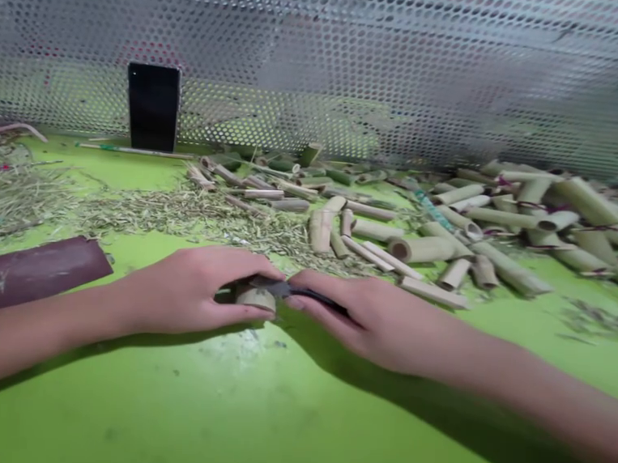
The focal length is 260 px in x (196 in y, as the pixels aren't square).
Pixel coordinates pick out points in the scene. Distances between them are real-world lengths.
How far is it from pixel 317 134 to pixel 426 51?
0.563ft

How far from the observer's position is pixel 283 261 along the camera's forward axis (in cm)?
30.6

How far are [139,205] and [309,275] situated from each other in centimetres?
23.0

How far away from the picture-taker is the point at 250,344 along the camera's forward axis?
222 mm

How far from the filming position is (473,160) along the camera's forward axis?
2.049 ft

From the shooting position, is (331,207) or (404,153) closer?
(331,207)

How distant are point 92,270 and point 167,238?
91 mm

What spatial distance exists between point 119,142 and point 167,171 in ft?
0.426

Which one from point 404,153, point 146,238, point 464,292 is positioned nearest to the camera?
point 146,238

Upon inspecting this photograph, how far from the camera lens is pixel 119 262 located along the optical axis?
0.719 feet

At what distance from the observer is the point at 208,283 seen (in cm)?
17.9

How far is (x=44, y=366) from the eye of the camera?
13.5 cm

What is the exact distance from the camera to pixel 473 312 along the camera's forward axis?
1.188 feet

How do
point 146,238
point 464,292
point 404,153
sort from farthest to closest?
point 404,153
point 464,292
point 146,238

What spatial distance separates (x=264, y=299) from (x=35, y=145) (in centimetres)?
47.0

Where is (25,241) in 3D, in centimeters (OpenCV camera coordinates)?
(-28.4, 1.7, 18.6)

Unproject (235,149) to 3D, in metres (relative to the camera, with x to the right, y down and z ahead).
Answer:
(-0.120, -0.192, 0.431)

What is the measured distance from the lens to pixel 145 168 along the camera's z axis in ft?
1.113

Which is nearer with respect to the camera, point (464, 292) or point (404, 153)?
point (464, 292)

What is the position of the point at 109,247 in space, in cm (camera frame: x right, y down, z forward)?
(-20.5, 2.6, 22.5)

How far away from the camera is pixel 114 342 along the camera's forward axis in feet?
0.564

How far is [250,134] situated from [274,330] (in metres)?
0.412
